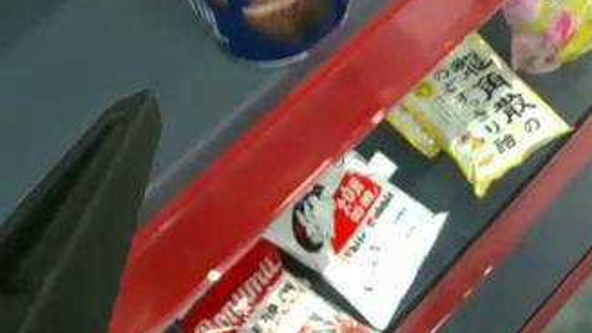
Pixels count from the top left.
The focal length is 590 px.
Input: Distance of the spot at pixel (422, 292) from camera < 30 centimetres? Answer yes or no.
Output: No.
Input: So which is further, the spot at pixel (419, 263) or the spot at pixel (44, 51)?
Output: spot at pixel (419, 263)
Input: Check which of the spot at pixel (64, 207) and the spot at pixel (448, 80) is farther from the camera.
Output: spot at pixel (448, 80)
